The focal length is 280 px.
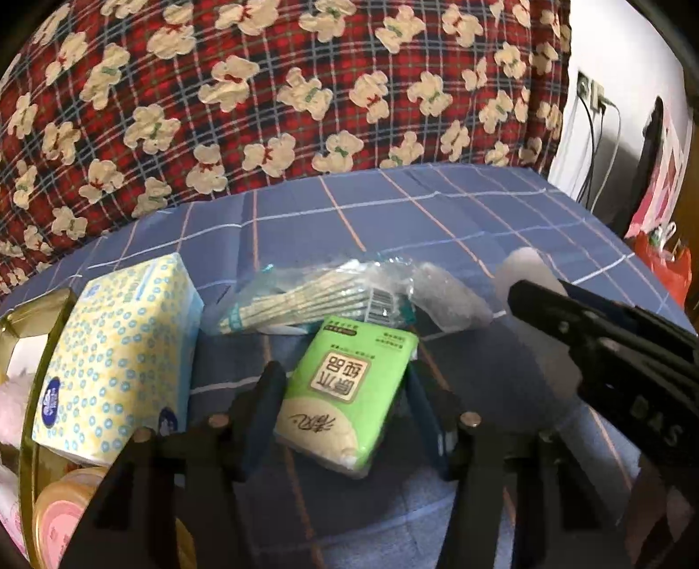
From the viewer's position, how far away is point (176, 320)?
132 mm

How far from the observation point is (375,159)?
38.5cm

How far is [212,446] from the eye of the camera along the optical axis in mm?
59

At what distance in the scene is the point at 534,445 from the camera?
60 millimetres

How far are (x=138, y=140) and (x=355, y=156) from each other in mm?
305

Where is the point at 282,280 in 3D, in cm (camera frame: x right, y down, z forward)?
(-4.1, -0.3, 16.2)

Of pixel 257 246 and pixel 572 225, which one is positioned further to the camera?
pixel 572 225

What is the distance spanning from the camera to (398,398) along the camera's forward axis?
11.2 cm

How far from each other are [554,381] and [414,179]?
1.059 ft

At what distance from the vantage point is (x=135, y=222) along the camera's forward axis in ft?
0.954

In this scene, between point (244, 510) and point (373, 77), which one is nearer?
point (244, 510)

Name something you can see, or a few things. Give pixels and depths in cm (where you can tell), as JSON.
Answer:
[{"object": "gold-rimmed container", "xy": [35, 394]}, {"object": "round tin", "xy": [62, 505]}, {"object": "green tissue pack", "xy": [347, 394], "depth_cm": 10.4}, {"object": "yellow dotted tissue box", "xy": [115, 363], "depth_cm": 8.4}]

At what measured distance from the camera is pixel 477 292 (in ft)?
0.630

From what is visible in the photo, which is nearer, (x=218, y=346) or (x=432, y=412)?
(x=432, y=412)

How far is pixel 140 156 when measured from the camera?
0.242m

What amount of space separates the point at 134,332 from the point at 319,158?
334mm

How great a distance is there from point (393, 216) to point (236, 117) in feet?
0.752

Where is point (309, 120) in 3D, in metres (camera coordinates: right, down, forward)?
(-0.052, -0.219, 0.314)
